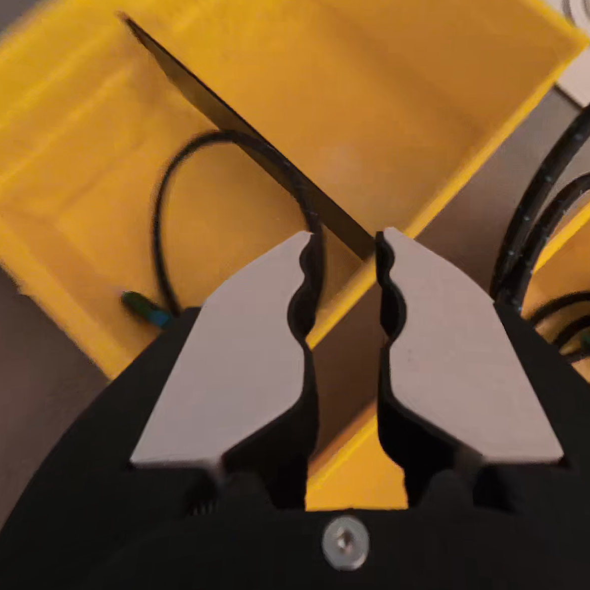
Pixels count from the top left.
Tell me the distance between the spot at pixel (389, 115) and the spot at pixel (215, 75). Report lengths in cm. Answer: 13.4 centimeters
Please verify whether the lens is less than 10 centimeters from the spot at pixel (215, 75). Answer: no
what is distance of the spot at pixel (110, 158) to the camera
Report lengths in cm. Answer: 30.0 centimeters
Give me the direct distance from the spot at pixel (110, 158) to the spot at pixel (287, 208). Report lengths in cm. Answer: 12.9 centimeters
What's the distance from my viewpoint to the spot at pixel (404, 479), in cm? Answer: 26.2 centimeters
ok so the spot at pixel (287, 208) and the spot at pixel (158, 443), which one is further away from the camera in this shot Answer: the spot at pixel (287, 208)
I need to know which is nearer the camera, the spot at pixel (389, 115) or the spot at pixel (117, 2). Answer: the spot at pixel (117, 2)
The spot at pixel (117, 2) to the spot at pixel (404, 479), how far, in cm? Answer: 32.7 centimeters
